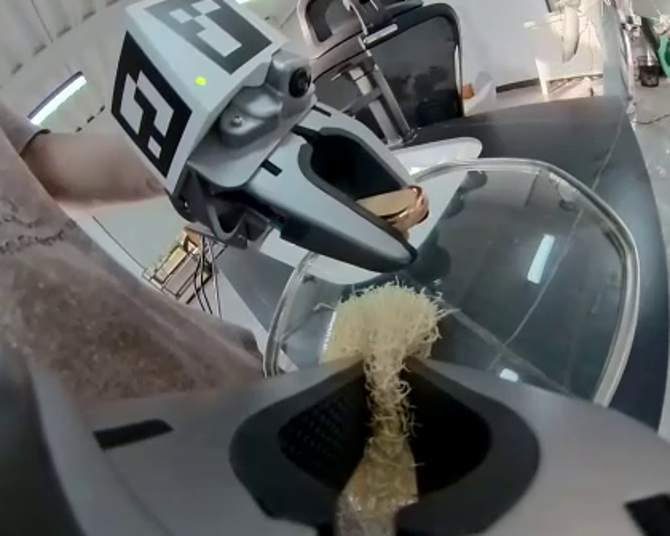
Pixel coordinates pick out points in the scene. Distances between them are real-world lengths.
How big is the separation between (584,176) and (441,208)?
0.142 m

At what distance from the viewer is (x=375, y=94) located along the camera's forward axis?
37.8cm

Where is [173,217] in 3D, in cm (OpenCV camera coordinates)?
(-240.4, -66.7, 333.7)

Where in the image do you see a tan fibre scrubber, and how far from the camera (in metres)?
[386, 324], 0.097 metres

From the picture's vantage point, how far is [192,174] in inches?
4.01

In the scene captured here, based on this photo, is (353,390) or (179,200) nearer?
(353,390)

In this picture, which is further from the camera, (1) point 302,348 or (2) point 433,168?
(2) point 433,168

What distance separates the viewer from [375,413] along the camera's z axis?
91 mm

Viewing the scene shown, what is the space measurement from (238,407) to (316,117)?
0.160 metres

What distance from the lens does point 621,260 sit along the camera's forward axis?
79mm

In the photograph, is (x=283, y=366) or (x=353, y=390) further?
(x=283, y=366)

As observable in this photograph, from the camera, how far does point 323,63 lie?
0.492m

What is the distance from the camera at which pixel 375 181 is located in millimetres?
164

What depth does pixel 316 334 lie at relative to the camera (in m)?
0.222

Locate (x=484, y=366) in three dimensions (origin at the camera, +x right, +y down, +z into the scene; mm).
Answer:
(79, 57, 112)

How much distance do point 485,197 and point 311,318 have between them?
208mm

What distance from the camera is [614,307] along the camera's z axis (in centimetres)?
7.3

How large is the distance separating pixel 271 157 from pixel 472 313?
0.491 feet
